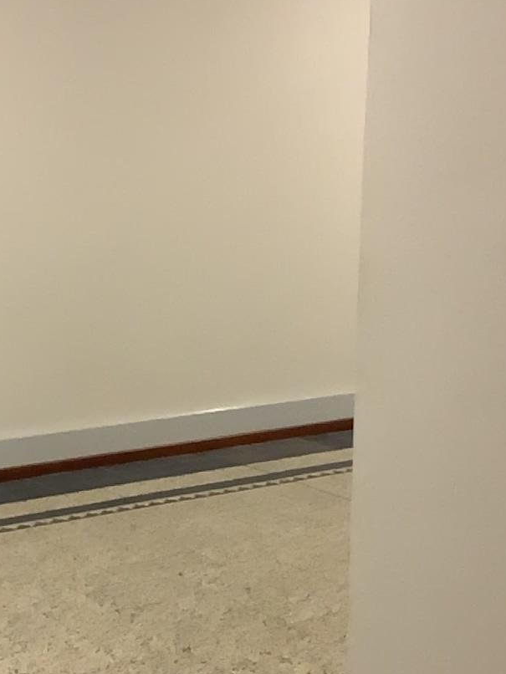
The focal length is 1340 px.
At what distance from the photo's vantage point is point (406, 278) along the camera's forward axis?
8.01 feet

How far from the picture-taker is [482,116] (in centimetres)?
229

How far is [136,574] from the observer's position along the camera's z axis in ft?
15.5

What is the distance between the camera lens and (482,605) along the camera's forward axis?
2.37 meters

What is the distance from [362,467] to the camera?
2565 millimetres
